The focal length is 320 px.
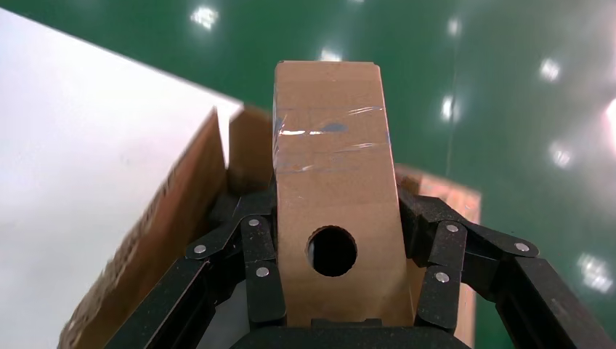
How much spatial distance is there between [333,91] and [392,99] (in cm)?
54.5

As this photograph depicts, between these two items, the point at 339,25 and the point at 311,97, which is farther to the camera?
the point at 339,25

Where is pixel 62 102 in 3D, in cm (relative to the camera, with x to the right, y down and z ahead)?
(-42.3, -13.0, 53.7)

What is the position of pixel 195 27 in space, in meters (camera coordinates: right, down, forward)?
(-0.231, -0.304, 0.636)

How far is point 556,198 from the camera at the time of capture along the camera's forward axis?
62.6 cm

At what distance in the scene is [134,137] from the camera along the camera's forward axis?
53.6 cm

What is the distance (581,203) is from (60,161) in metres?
0.958

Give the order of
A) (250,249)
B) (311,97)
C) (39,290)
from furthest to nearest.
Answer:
(39,290), (311,97), (250,249)

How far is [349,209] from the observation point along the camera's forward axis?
127mm

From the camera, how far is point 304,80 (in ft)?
0.477

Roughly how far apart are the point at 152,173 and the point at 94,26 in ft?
1.089

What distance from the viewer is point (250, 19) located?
665mm

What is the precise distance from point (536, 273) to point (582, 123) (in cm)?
83.9

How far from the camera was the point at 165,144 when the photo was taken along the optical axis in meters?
0.541

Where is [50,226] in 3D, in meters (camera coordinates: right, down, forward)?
(-0.386, 0.072, 0.467)

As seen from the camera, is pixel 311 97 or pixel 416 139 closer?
pixel 311 97

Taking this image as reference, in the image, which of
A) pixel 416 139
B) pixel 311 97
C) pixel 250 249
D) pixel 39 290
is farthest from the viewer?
pixel 416 139

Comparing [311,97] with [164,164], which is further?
[164,164]

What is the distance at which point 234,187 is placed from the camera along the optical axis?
499mm

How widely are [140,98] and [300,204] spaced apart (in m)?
0.551

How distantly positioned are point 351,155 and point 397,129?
20.59 inches

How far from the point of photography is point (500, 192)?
61.2 cm

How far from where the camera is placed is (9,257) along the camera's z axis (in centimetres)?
44.4
